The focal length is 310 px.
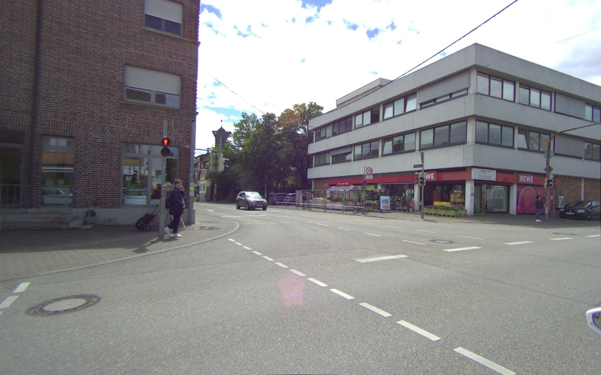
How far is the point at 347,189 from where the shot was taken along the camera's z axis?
3351cm

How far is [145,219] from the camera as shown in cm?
1065

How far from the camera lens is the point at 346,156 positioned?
1721 inches

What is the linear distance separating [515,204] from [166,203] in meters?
27.7

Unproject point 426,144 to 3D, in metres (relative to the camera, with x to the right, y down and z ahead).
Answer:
(10.90, -3.83, 27.14)

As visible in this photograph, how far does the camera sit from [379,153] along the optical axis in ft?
108

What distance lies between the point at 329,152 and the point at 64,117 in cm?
3369

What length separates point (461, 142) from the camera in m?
23.9

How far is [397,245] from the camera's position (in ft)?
28.3

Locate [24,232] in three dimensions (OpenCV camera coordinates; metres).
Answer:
(-7.86, 1.18, 8.71)

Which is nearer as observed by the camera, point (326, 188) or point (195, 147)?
point (195, 147)

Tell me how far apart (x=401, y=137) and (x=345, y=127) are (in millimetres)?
10453

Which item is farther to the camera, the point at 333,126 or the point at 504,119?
the point at 333,126

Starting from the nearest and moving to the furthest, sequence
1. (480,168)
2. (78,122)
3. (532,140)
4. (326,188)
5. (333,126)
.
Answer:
(78,122)
(480,168)
(532,140)
(326,188)
(333,126)

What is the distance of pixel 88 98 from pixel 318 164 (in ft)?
112

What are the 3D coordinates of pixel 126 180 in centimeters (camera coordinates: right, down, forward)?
(-697, -37, 1221)

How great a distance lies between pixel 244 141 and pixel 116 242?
48.6m

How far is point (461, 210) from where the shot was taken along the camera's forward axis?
76.7 ft

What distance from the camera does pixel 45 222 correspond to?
9883 mm

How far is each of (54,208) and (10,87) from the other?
4138mm

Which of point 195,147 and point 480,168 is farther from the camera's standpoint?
point 480,168

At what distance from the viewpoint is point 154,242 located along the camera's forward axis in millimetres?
8222

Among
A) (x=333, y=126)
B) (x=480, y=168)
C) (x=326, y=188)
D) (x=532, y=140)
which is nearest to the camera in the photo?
(x=480, y=168)
